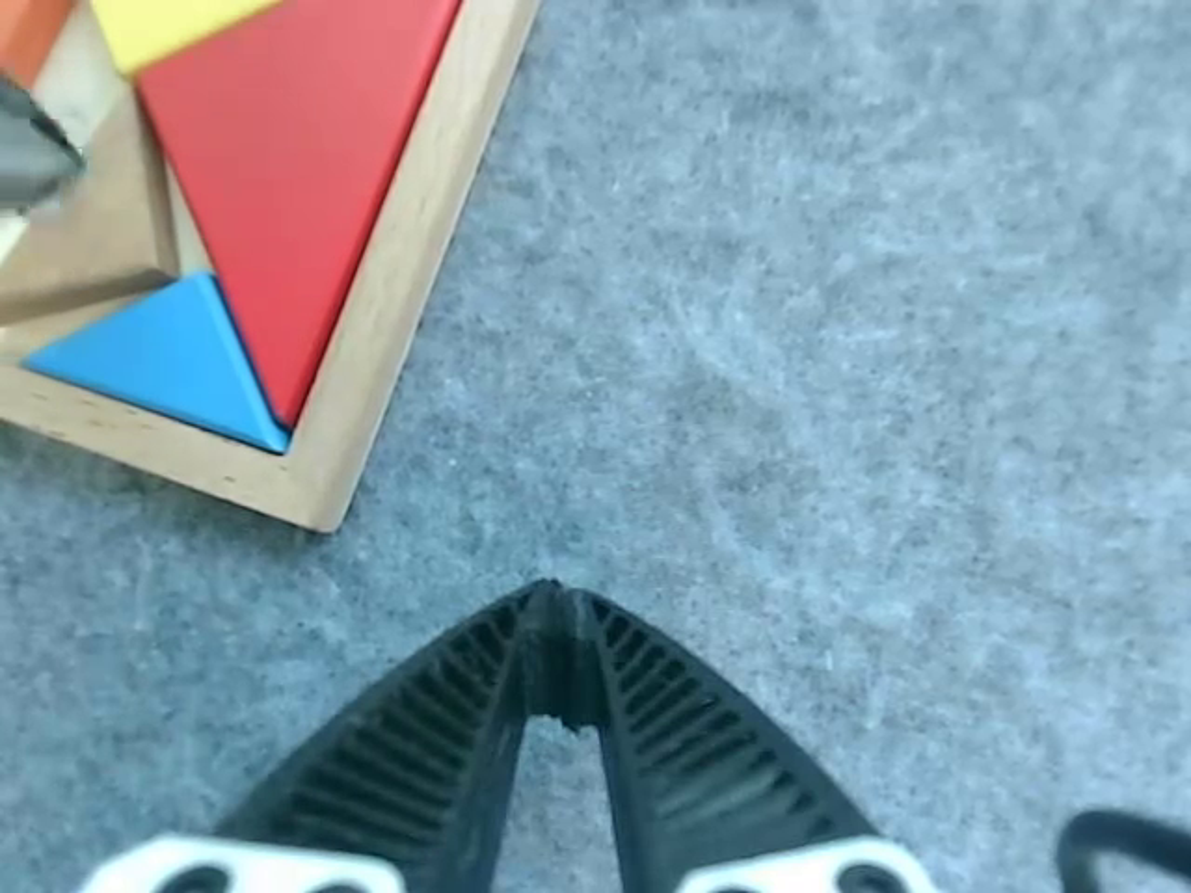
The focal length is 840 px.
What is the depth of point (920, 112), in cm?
14.4
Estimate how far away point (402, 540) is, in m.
0.14
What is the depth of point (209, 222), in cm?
13.9
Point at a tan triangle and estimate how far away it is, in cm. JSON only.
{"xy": [105, 246], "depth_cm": 14.0}
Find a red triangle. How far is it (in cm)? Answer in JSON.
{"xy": [283, 116], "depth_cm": 14.1}
